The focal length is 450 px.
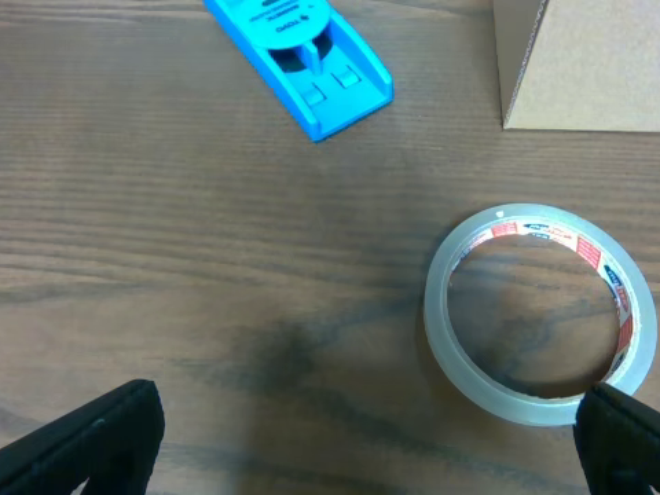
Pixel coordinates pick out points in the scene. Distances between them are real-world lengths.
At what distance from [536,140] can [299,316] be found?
0.150 metres

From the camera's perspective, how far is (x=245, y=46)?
0.252m

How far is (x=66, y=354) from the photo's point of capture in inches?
8.05

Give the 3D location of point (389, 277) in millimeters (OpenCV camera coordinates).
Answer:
(27, 13, 201)

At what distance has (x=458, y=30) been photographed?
10.39 inches

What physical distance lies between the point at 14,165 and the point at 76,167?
0.036 m

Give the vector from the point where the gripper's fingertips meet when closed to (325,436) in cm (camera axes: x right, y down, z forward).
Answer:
(-0.8, 4.0, 8.1)

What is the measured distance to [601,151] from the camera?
0.706ft

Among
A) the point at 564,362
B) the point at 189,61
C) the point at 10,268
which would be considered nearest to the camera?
the point at 564,362

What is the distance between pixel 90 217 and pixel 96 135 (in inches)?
2.14

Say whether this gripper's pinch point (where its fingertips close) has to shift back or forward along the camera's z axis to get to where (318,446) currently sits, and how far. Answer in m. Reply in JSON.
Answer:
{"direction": "forward", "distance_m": 0.080}

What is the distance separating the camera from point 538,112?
0.214 metres

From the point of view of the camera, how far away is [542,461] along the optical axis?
0.161 m

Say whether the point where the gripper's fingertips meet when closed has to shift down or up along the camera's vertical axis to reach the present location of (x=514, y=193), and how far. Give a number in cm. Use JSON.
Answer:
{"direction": "up", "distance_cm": 6.0}

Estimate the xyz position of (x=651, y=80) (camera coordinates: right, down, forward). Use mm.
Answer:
(144, -75, 187)

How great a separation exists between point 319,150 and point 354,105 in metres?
0.031

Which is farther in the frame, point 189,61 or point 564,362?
point 189,61

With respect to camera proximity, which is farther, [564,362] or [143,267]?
[143,267]

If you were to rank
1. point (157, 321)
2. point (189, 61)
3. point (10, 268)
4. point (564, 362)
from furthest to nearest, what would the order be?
point (189, 61) → point (10, 268) → point (157, 321) → point (564, 362)

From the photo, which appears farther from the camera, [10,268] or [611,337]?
[10,268]

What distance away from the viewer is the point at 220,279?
0.693 feet

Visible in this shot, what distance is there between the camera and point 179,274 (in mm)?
215

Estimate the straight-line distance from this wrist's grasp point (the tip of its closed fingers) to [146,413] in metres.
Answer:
0.046

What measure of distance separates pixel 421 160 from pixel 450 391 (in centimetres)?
11.4

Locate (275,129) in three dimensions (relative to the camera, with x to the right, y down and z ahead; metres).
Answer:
(-0.029, -0.064, 0.246)

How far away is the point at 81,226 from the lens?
0.766ft

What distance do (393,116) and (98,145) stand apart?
16.4 centimetres
